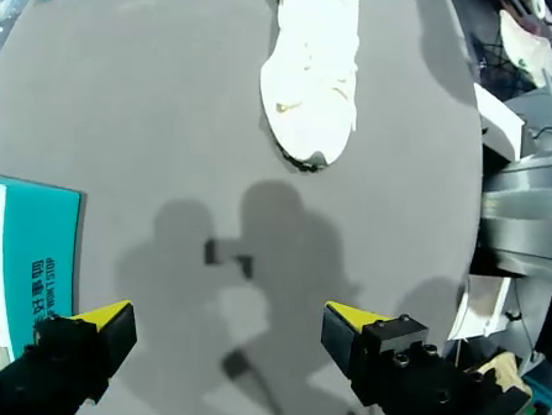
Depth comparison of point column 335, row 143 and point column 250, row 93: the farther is point column 250, row 93.
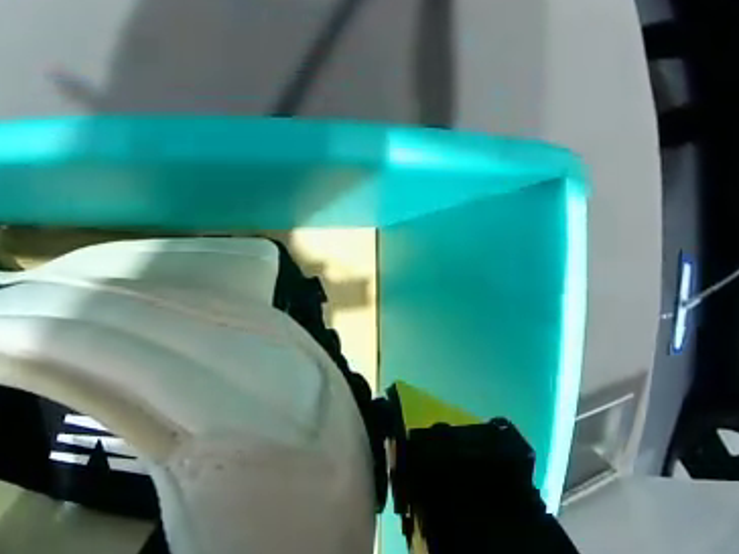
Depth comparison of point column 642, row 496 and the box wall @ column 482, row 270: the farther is point column 642, row 496.
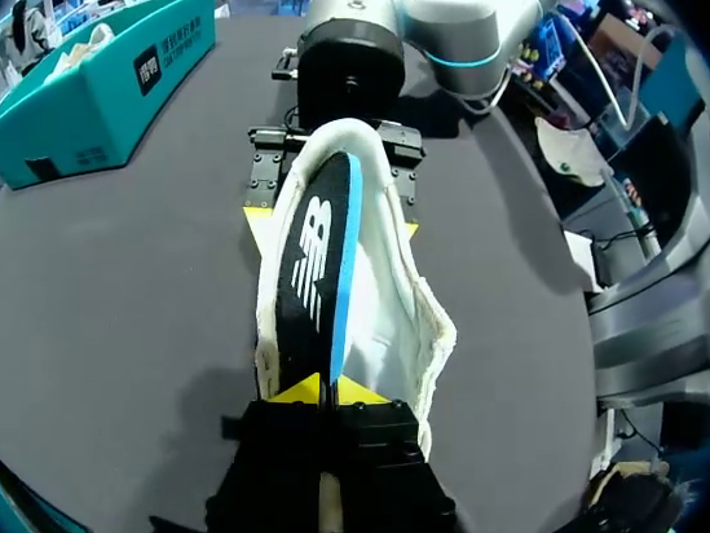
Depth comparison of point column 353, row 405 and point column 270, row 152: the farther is point column 270, row 152.
